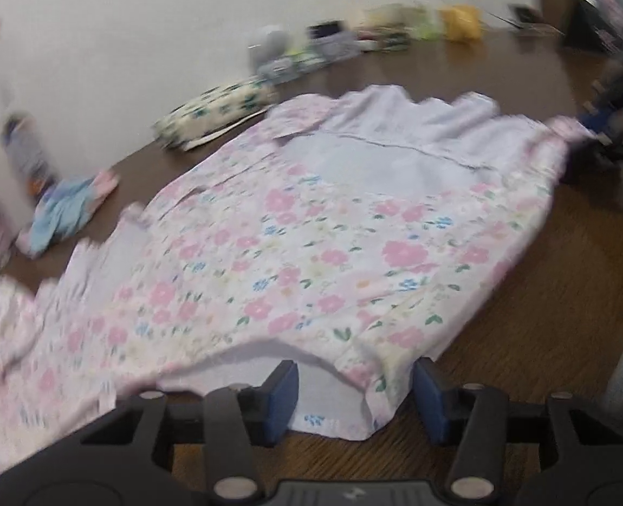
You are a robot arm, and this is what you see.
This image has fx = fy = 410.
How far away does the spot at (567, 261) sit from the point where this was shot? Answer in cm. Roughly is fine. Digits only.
18
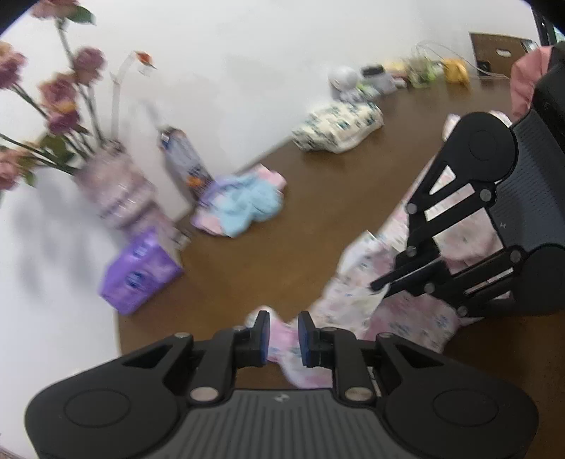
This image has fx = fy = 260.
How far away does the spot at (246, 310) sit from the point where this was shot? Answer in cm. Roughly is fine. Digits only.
29
